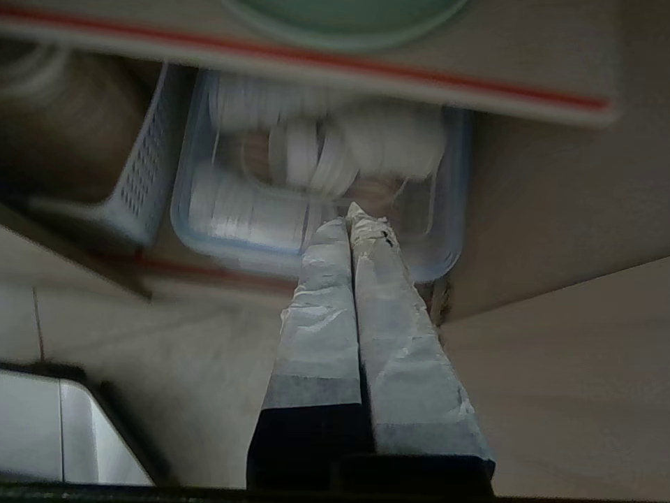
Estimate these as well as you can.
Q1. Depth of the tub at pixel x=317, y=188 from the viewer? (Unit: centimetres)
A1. It's 48.7 cm away.

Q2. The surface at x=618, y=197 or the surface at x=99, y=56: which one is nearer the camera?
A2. It looks like the surface at x=618, y=197 is nearer.

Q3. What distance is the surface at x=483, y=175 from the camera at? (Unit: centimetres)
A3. It's roughly 46.6 cm from the lens.

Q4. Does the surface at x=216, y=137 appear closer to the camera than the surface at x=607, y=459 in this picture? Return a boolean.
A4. False

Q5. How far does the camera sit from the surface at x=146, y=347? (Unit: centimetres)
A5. I'd estimate 69.2 cm.

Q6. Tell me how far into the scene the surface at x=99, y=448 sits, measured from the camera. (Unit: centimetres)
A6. I'd estimate 43.7 cm.

